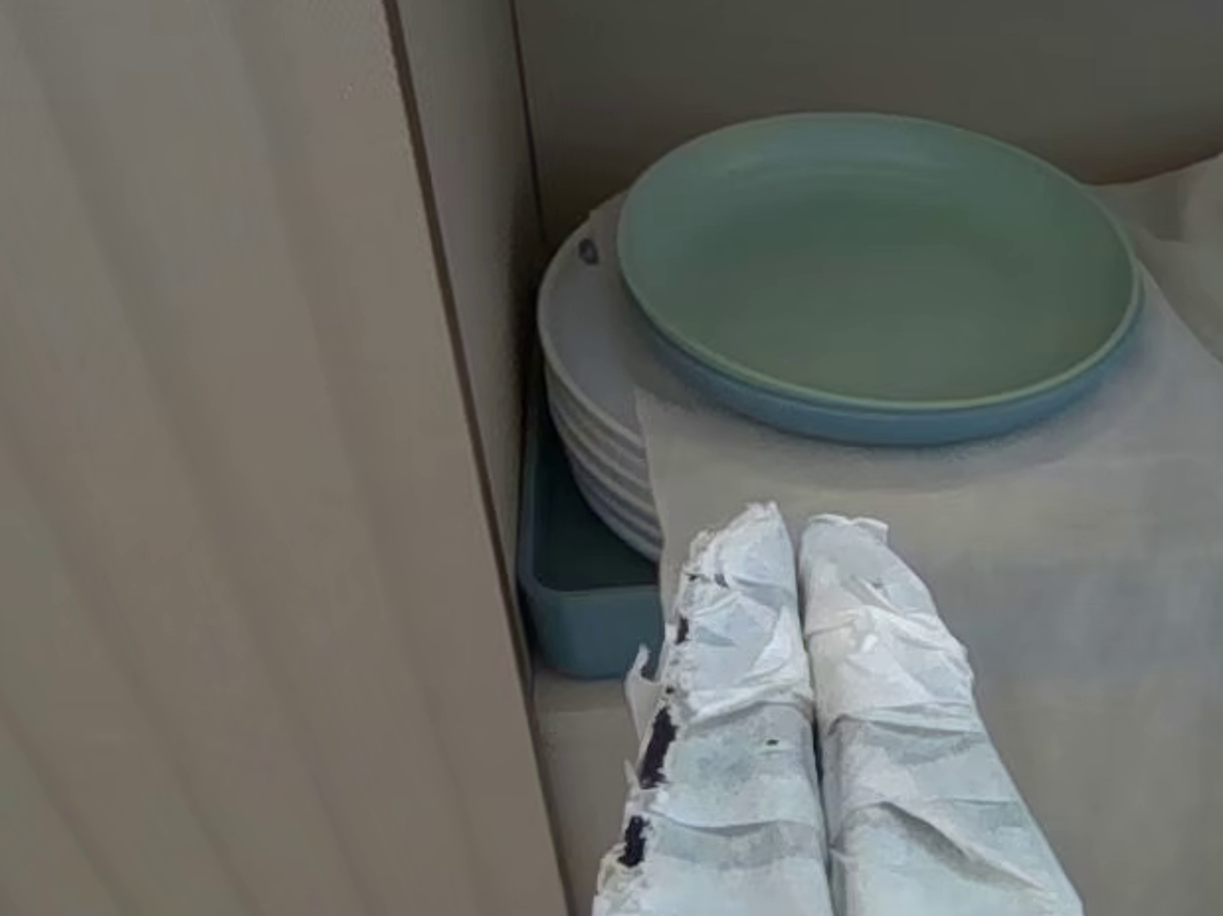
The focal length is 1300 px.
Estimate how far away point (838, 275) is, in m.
0.508
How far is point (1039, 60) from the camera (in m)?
0.645
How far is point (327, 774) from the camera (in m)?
0.417
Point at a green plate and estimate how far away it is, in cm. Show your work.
Location: (873, 262)
Opposite edges: (617, 252), (1139, 275)
Size in the image = sqrt((1139 - 617)**2 + (275 - 252)**2) = 523 px
True size ~ 19.7 cm
Distance from the camera = focal length * true size / size in the image = 1300 * 19.7 / 523 = 49.0 cm
